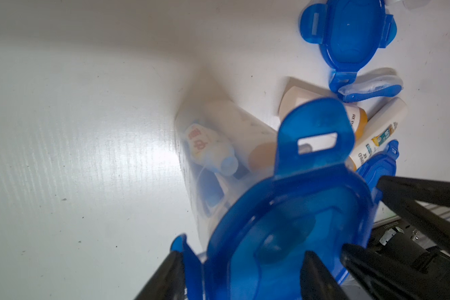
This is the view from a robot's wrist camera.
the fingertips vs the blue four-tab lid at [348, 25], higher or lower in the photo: Lower
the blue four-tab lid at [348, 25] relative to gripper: Right 10.7 cm, up 7.8 cm and forward 18.9 cm
